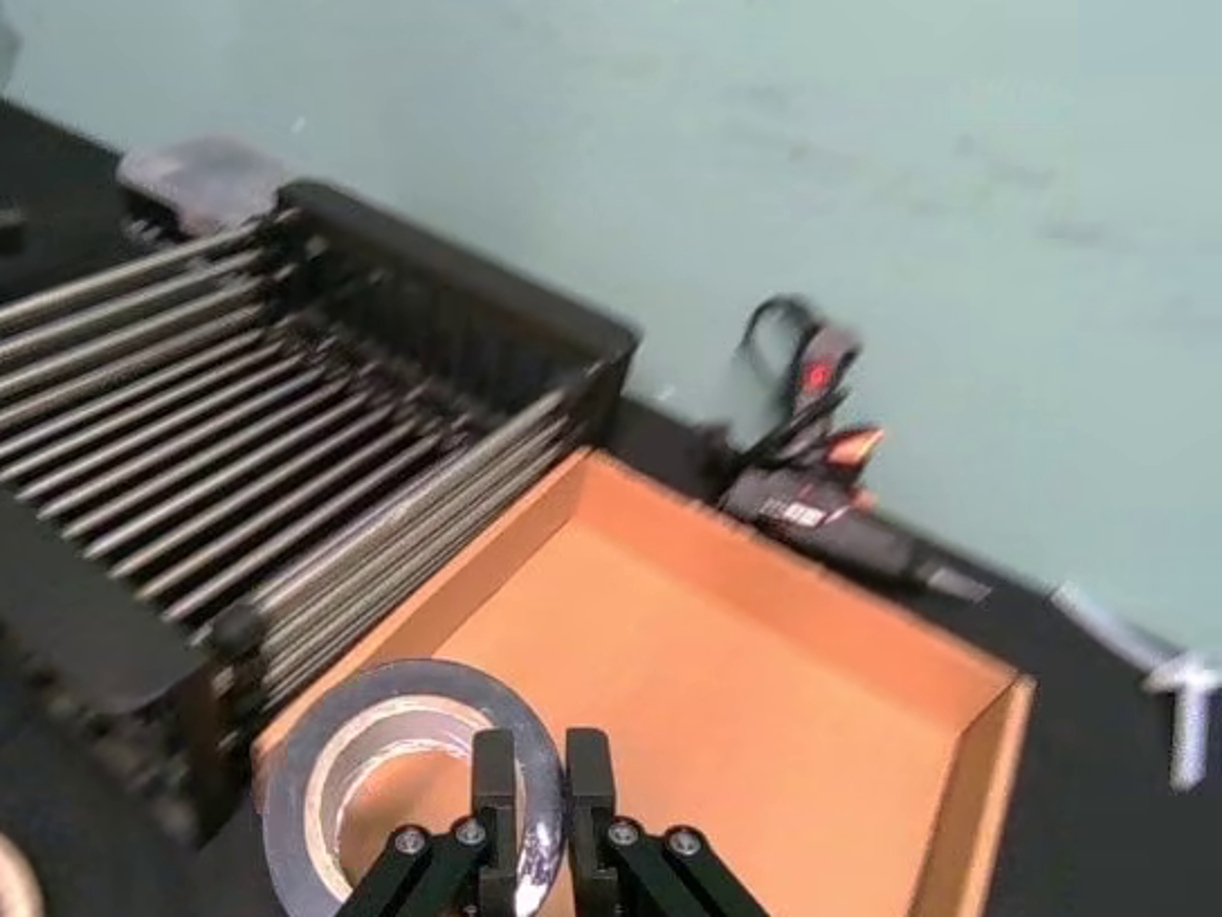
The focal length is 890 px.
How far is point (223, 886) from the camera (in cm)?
27.2
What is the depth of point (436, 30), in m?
0.486
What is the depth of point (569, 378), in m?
0.371
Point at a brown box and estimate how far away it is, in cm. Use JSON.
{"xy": [780, 709], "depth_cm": 35.4}
